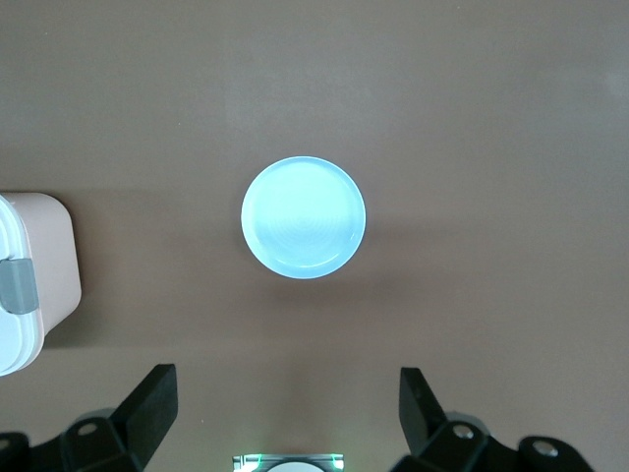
Measure how far the white lidded box at (29, 285) and the light blue plate at (304, 216) are from each other. Measure in mm. Leave out the unit.
Answer: 357
From where the camera is, is the white lidded box at (29, 285) the more distant one compared to the light blue plate at (304, 216)? Yes or no?
Answer: no
How far away does the surface at (502, 332) sit from the point where this was shot? Measure in mm. Leave out the unit.
Answer: 630
Work out how far the surface at (604, 304) is from the camera's viewpoint. Measure in mm. Leave out the unit.
Answer: 622
